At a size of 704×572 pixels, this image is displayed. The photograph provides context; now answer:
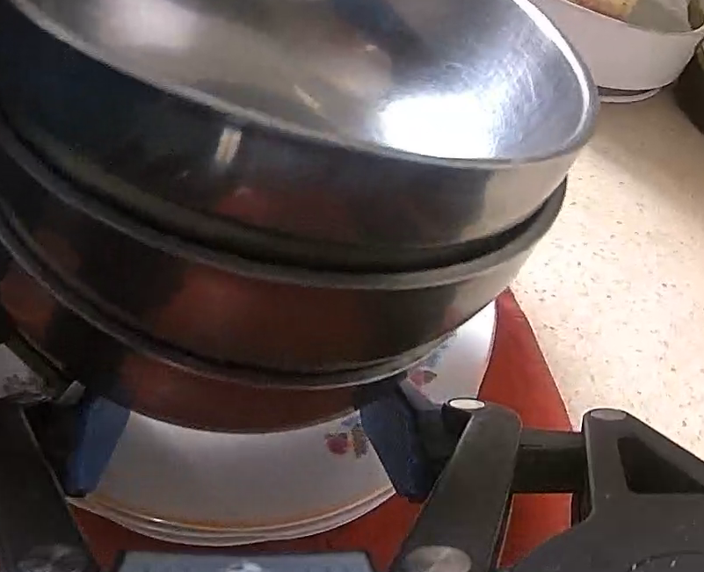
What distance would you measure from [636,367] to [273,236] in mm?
266

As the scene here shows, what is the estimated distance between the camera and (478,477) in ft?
0.260

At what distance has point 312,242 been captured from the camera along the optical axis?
0.066 meters

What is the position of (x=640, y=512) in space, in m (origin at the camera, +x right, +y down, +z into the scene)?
(0.033, 0.026, 0.066)

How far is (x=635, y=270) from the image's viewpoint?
31.6 cm

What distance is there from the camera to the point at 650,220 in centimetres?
34.0

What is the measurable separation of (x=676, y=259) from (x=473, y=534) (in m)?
0.313

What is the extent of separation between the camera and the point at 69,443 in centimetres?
9.2

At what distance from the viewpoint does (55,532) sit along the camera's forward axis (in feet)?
0.198

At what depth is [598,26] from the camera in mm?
322

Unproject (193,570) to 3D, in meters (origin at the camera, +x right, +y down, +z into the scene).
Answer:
(-0.014, 0.027, 0.057)

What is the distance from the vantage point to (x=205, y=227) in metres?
0.064
